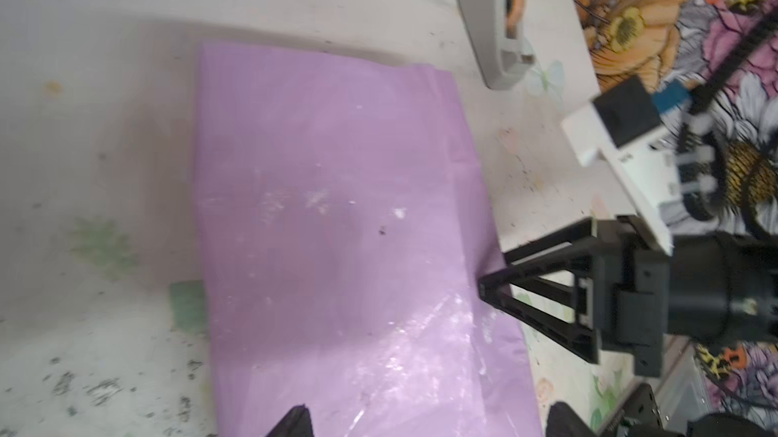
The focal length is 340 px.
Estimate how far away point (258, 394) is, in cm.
15.8
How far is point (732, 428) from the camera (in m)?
0.328
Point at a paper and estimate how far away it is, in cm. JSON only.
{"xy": [327, 229], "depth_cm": 18.1}
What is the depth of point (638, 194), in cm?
18.7
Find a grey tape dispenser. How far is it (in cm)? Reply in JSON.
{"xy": [499, 20], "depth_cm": 37.1}
